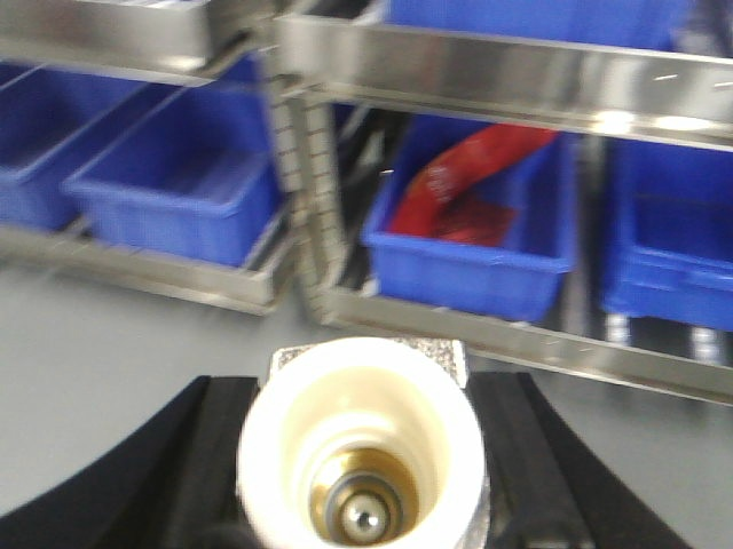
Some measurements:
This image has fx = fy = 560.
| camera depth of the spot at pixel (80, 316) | 134.2 cm |
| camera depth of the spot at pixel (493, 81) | 66.7 cm |
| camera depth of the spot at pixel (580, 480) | 8.4 cm |
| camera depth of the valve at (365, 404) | 11.7 cm |
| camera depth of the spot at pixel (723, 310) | 97.7 cm |
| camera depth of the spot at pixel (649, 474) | 105.4 cm |
